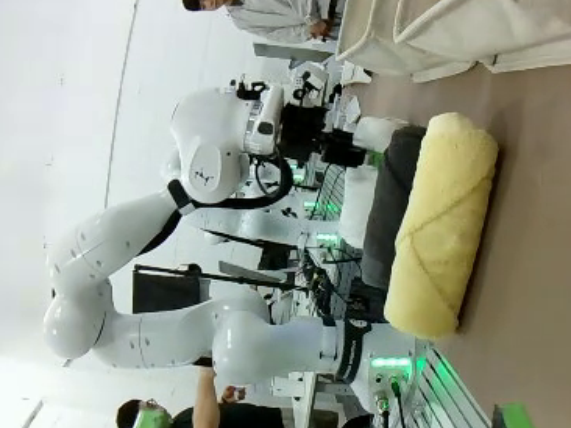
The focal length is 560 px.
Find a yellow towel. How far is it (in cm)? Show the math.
Position in the image: (443, 221)
Opposite edges: (414, 337), (468, 119)
Apparent span = sqrt((468 - 414)**2 + (337 - 119)**2) = 225 px
True span ~ 22.9 cm
Distance = focal length * true span / apparent span = 560 * 22.9 / 225 = 57.0 cm
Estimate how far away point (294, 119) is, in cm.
84.6
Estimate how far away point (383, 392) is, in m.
1.114
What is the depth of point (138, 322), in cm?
102.9
